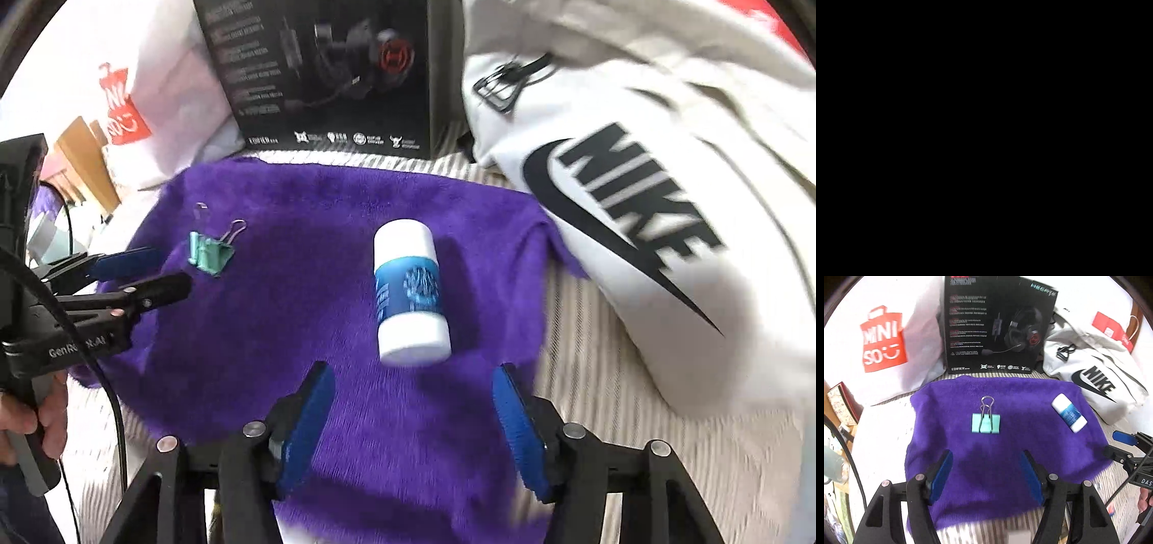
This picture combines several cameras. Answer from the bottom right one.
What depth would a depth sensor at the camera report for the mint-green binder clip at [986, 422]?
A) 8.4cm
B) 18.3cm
B
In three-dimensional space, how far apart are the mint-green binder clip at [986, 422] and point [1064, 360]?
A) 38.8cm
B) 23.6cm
B
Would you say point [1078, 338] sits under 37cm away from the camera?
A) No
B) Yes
B
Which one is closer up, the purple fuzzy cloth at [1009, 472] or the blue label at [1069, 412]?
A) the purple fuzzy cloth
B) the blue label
A
